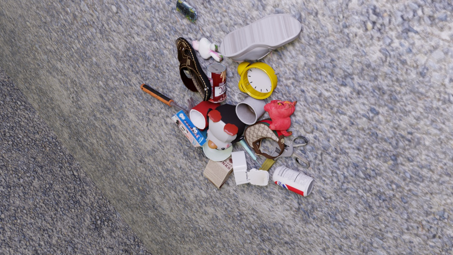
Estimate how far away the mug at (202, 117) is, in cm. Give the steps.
Opposite edges: (216, 103), (200, 130)
Physical size across the view ≈ 12.0 cm
Size in pixels = sqrt((216 - 200)^2 + (130 - 103)^2) = 31 px
Focal length ≈ 320 px
Distance from the camera = focal length * physical size / size in pixels = 320 * 12.0 / 31 = 123.9 cm
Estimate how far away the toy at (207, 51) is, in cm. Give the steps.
Opposite edges: (200, 40), (220, 61)
Physical size across the view ≈ 10.0 cm
Size in pixels = sqrt((220 - 200)^2 + (61 - 40)^2) = 29 px
Distance from the camera = focal length * physical size / size in pixels = 320 * 10.0 / 29 = 110.3 cm
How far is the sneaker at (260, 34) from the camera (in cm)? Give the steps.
Opposite edges: (223, 55), (299, 21)
Physical size across the view ≈ 23.6 cm
Size in pixels = sqrt((299 - 223)^2 + (55 - 21)^2) = 83 px
Distance from the camera = focal length * physical size / size in pixels = 320 * 23.6 / 83 = 91.0 cm
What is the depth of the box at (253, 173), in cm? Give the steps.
Opposite edges: (233, 171), (267, 171)
Physical size across the view ≈ 13.2 cm
Size in pixels = 267 - 233 = 34 px
Distance from the camera = focal length * physical size / size in pixels = 320 * 13.2 / 34 = 124.2 cm
